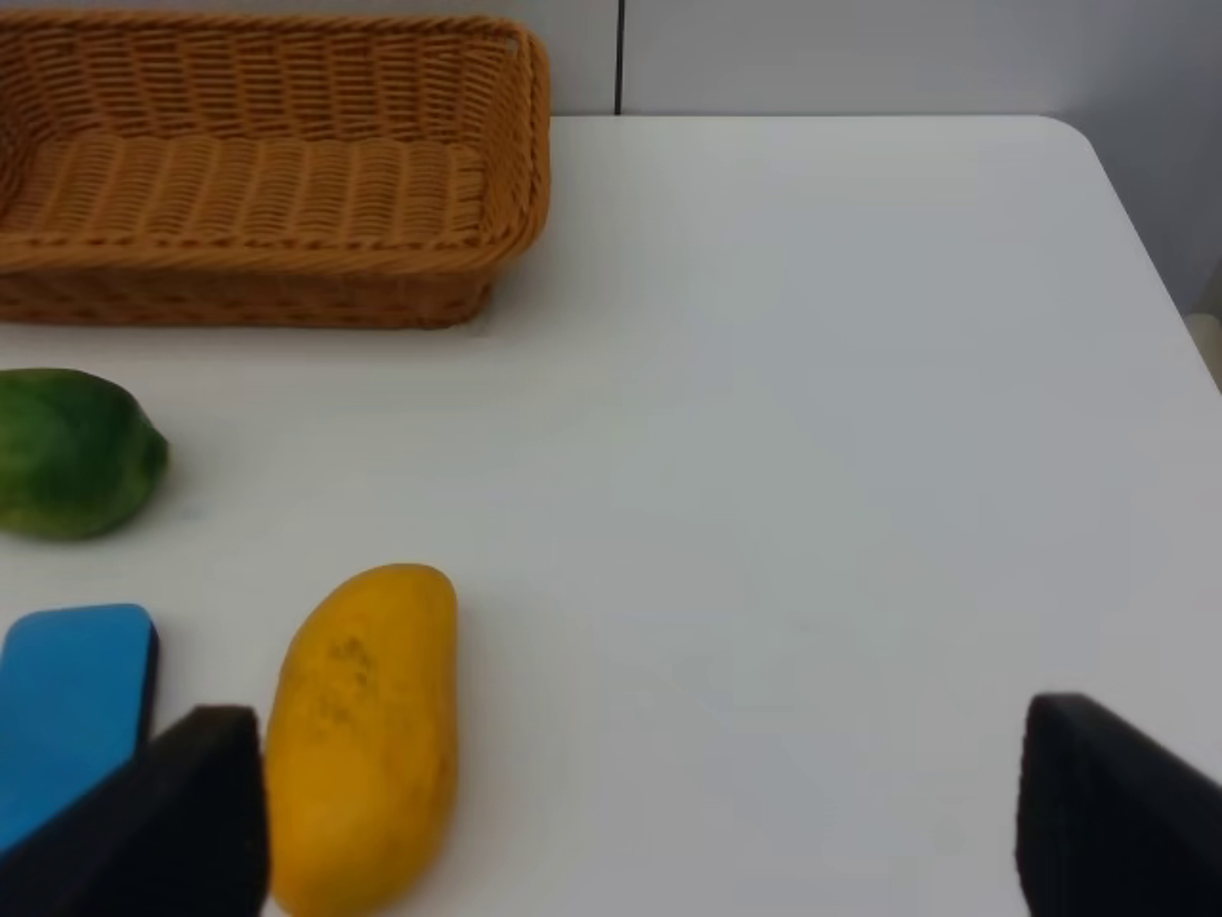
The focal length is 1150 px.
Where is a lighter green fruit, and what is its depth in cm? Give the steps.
Pixel: (73, 451)
Edges: (84, 373), (84, 539)
Size in pixels = 539 - 373 = 166 px
True size ≈ 6.4 cm
Depth = focal length * true size / size in pixels = 1150 * 6.4 / 166 = 44.3 cm
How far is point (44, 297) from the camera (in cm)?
50.3
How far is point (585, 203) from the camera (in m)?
0.611
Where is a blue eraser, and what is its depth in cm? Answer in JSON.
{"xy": [65, 707], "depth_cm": 39.1}
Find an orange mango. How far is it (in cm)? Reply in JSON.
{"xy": [363, 736], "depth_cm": 34.9}
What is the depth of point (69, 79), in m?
0.596
